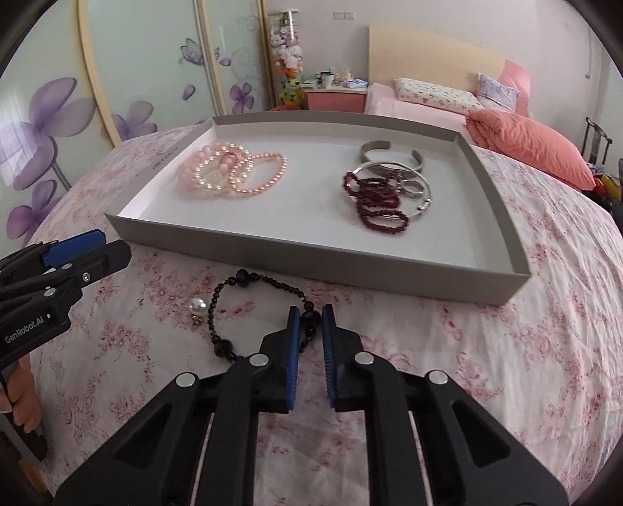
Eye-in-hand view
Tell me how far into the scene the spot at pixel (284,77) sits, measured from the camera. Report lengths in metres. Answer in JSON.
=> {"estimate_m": 1.608}
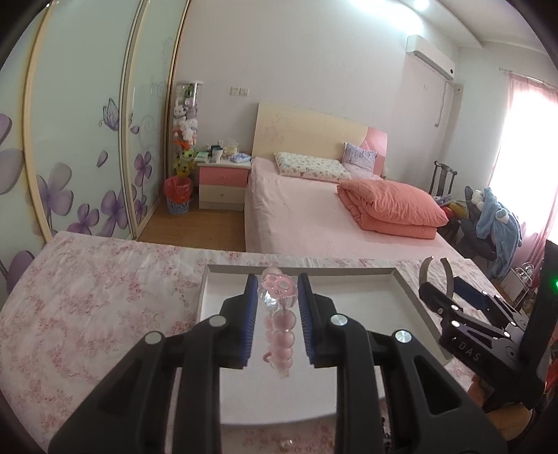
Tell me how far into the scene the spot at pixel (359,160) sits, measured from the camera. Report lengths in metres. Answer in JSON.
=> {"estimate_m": 2.020}
